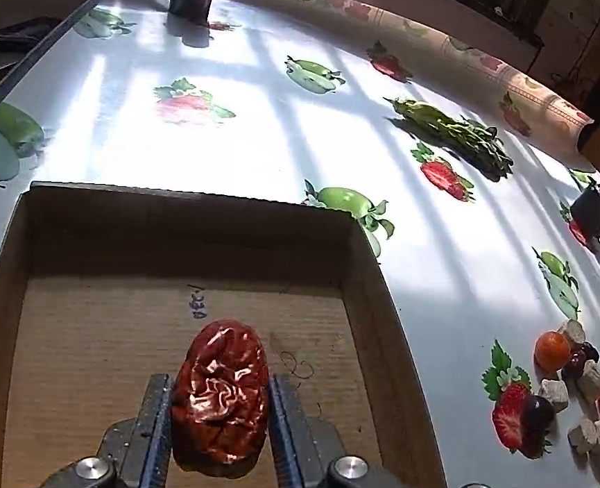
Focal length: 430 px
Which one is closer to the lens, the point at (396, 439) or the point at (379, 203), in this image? That's the point at (396, 439).
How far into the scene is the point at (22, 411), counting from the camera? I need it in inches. Estimated at 5.9 inches.
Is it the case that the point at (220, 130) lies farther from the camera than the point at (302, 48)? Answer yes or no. no
